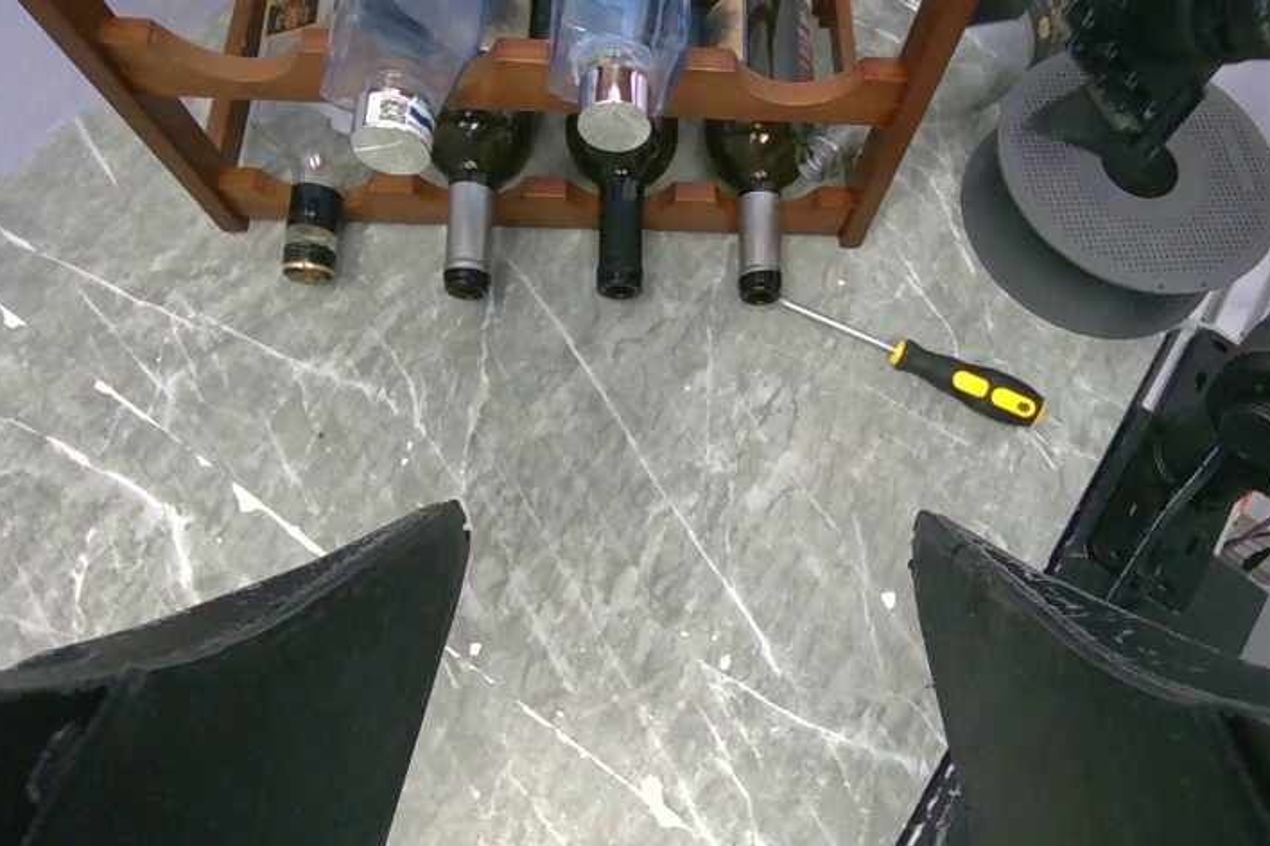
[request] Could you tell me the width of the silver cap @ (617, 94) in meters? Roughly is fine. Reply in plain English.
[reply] That'd be about 0.03 metres.
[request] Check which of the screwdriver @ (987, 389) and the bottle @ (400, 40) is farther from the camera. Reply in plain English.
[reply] That would be the screwdriver.
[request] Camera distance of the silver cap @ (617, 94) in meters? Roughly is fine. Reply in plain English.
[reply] That's 0.35 metres.
